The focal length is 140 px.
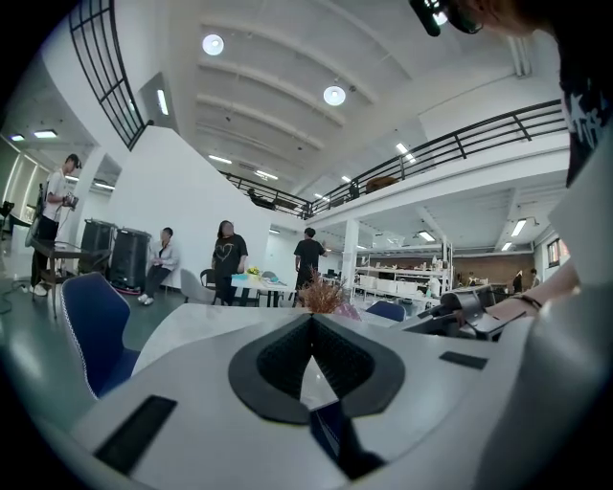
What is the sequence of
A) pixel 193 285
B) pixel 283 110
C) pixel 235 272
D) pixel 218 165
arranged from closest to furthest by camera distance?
pixel 193 285 < pixel 235 272 < pixel 283 110 < pixel 218 165

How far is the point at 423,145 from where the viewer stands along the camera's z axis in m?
2.245

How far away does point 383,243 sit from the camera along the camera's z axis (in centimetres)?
257.9

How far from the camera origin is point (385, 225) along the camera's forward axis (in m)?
4.196

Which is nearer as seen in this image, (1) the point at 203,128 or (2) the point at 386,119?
(2) the point at 386,119

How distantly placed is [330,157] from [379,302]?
5643 millimetres

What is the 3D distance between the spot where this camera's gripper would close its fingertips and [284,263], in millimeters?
5893

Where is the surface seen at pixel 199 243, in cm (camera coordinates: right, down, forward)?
(-219.8, -0.7, 252.9)

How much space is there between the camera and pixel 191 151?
94.56 inches

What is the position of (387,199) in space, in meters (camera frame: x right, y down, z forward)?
(1.637, -0.923, 2.717)

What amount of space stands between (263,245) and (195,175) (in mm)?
2210

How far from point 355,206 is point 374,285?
186.3 cm

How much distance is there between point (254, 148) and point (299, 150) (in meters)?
2.151

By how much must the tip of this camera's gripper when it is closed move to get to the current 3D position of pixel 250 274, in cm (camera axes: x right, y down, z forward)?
(-73.6, 32.8, 161.6)

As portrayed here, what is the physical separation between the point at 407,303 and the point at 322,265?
5.096 metres

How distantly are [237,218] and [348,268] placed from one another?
2749mm

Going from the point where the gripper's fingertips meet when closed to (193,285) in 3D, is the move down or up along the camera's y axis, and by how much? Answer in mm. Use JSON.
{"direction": "down", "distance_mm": 351}

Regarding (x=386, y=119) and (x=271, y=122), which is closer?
(x=386, y=119)

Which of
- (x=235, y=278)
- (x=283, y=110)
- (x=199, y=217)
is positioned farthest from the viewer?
(x=283, y=110)

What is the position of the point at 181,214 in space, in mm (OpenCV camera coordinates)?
(-2558, -588, 2341)

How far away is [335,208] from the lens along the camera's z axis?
3.900 meters

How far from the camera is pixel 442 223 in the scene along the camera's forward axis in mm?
3112

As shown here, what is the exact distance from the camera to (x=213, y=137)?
198.38 inches

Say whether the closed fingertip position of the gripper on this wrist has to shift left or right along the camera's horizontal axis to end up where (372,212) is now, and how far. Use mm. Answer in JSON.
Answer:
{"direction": "right", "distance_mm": 1394}

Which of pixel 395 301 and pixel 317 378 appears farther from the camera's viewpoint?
pixel 395 301

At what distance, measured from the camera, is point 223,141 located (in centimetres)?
533.0

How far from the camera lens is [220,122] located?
4.305 meters
